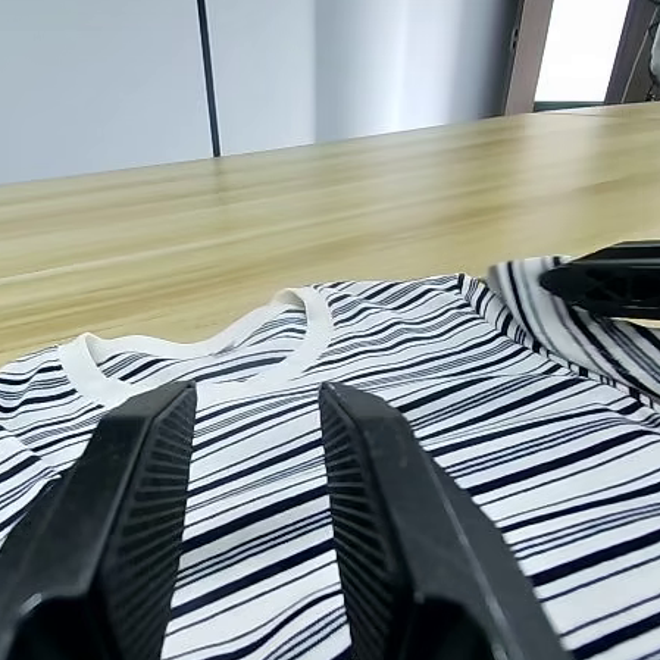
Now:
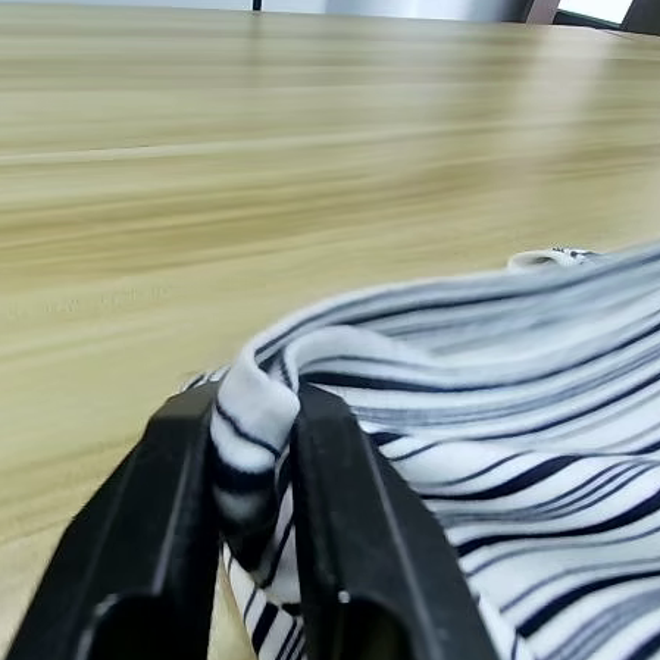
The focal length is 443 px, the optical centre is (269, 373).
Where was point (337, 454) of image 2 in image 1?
on the gripper
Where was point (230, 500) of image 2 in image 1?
moved
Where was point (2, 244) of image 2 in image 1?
out of view
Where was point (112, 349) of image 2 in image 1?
out of view
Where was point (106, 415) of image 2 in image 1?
out of view
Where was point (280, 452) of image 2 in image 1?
moved
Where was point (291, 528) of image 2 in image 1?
on the gripper
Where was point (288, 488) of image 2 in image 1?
on the gripper
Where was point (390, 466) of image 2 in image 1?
on the gripper
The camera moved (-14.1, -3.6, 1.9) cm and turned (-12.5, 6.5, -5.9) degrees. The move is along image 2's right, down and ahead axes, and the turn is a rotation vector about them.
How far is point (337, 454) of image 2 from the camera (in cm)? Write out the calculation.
Match in image 1: it moves with the camera, so can't triangulate
Depth by eye ≈ 6.6 cm
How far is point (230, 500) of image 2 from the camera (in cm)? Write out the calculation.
Match in image 1: it moved, so can't triangulate
Depth by eye ≈ 6.9 cm
